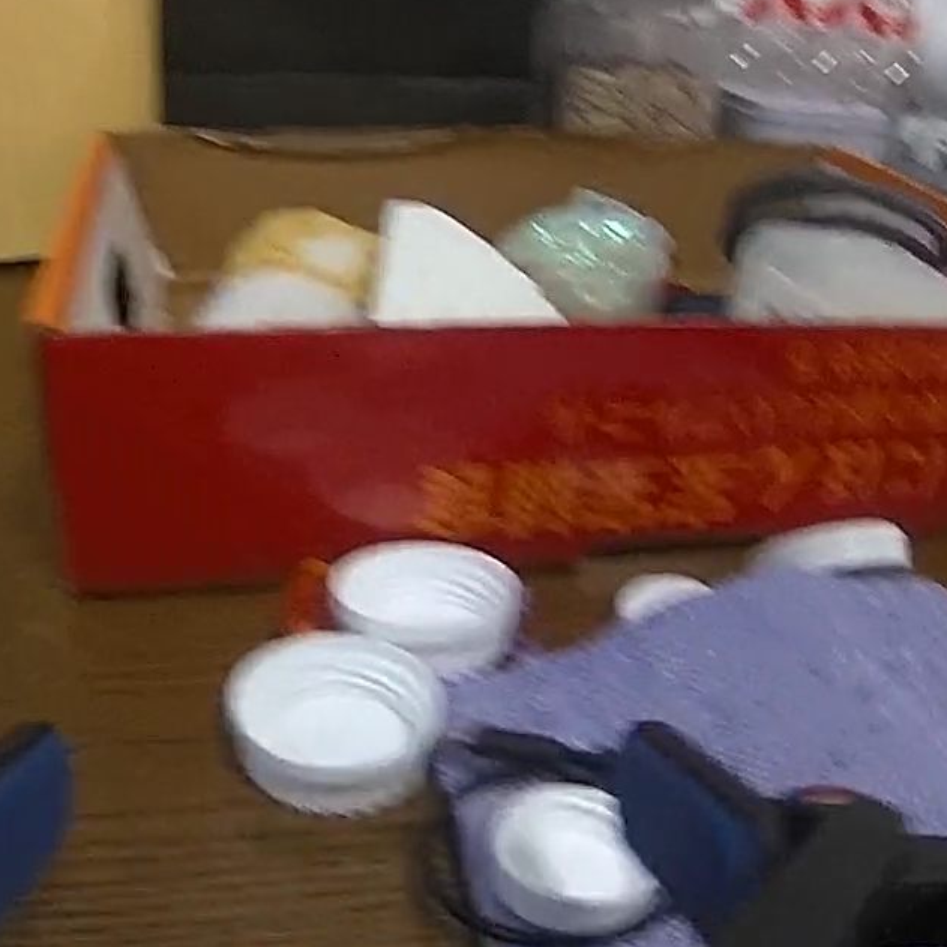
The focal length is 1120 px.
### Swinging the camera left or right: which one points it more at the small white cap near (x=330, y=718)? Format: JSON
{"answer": "left"}

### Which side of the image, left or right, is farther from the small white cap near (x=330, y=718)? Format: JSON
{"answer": "right"}

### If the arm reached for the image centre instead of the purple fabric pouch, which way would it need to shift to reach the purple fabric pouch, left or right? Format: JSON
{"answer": "right"}

